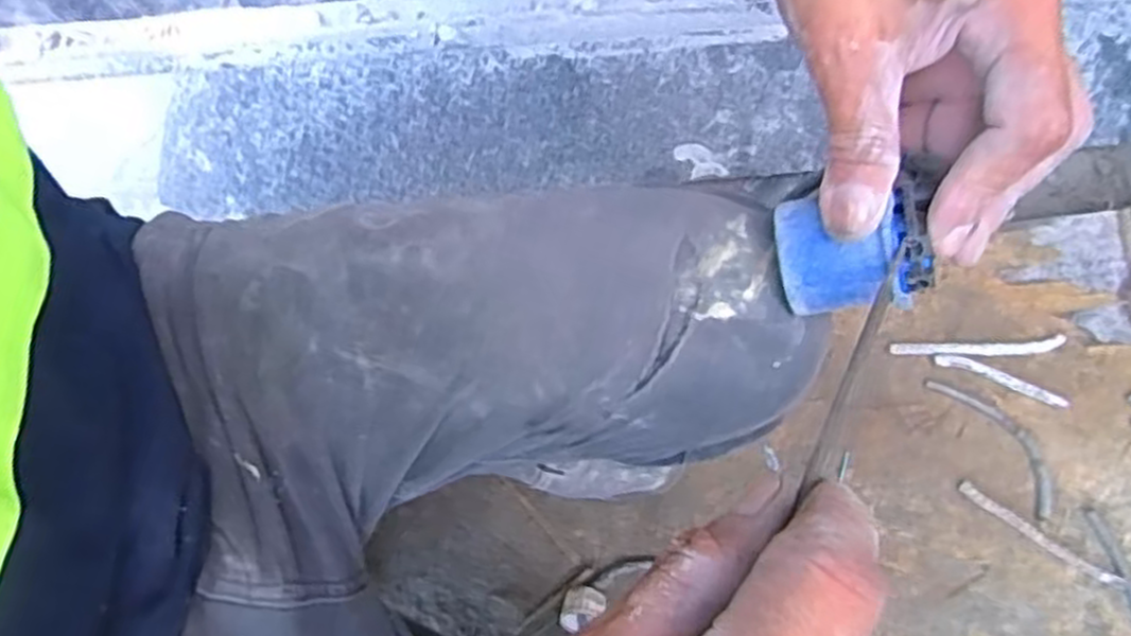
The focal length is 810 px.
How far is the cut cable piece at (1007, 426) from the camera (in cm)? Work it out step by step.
Opposite edges: (930, 379), (1049, 519)
Real size ≈ 17.2 cm
Size in pixels = √((1049 - 930)² + (519 - 379)²) = 184 px
Distance from the camera = focal length × real size / size in pixels = 810 × 17.2 / 184 = 75.7 cm
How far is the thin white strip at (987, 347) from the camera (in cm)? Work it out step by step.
Opposite edges: (889, 353), (1065, 343)
Real size ≈ 17.2 cm
Size in pixels = √((1065 - 889)² + (353 - 343)²) = 176 px
Distance from the camera = focal length × real size / size in pixels = 810 × 17.2 / 176 = 79.2 cm
